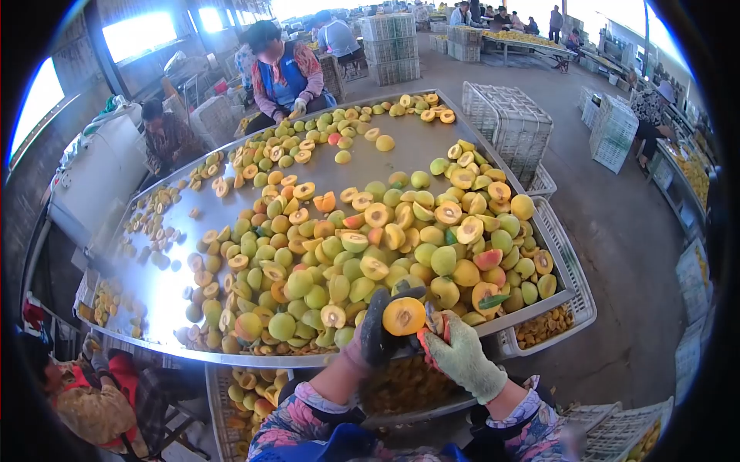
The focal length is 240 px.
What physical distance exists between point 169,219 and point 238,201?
47.7 centimetres

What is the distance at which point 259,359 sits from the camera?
414 mm

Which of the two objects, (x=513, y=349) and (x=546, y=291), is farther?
(x=513, y=349)

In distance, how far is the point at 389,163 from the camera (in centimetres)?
77.3

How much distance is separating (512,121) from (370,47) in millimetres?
2035

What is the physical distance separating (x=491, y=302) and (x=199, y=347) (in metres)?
0.739

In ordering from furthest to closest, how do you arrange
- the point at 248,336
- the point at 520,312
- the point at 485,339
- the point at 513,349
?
the point at 485,339 > the point at 513,349 > the point at 248,336 > the point at 520,312

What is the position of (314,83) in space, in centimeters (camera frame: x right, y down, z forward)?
(-27.8, -81.4, 111.9)

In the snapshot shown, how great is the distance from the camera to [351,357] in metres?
0.327

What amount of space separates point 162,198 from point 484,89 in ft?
5.568

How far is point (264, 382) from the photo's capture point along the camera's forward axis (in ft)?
1.964

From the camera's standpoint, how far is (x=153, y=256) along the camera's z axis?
2.525 feet

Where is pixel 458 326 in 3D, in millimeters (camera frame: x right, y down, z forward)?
(136, 141, 301)

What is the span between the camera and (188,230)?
80.6 centimetres

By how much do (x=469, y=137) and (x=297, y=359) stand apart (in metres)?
0.870

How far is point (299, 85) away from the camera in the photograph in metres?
1.118

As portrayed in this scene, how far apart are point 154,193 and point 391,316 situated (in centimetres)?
159.6

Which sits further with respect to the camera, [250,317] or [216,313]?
[216,313]

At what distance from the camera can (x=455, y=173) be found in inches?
24.69

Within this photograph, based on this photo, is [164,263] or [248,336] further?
[164,263]

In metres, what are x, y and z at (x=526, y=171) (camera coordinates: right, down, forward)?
(0.705, -0.252, 0.827)

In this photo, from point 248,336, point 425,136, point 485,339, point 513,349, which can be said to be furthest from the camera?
point 425,136

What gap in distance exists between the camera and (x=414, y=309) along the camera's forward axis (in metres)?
0.335
